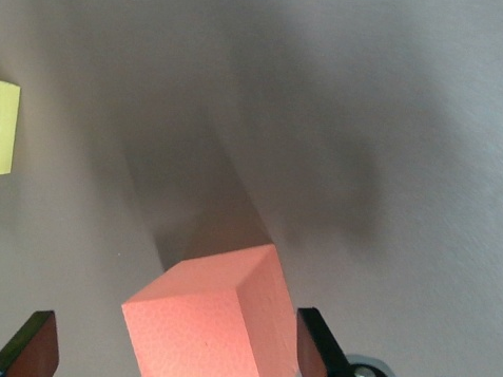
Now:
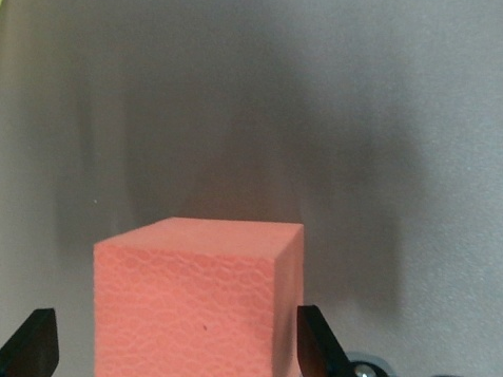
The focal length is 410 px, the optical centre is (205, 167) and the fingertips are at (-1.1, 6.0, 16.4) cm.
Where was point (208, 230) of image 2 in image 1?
[202, 270]
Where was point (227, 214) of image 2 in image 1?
[220, 249]
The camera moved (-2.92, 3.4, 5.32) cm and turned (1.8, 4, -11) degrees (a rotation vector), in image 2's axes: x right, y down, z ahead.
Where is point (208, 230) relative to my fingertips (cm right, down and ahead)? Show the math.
Same point in image 1: (202, 270)
Lens distortion: small
With the camera's turn undone = (202, 270) rotated by (-1.8, -4, 11) degrees = (152, 279)
Shift in x = 152 - 208 = -56 px
Pixels from centre = 152 - 205 = -53 px
Depth = (focal length * move right - pixels from centre * move ahead) / shift = (410 * (-2.92) - (-53) * 5.32) / (-56) = (-1197.2 - (-281.96)) / (-56) = -915.24 / (-56) = 16.3 cm
Right of the camera = (x - centre x) * depth / focal length = (208 - 205) * 16.3 / 410 = 0.1 cm
Down from the camera = (y - centre y) * depth / focal length = (230 - 167) * 16.3 / 410 = 2.5 cm
From the fingertips = (right, down, depth) - fingertips = (0.1, 2.5, 16.3) - (-1.1, 6.0, 16.4) = (1.2, -3.5, -0.1) cm
Is that point where the fingertips would close? no
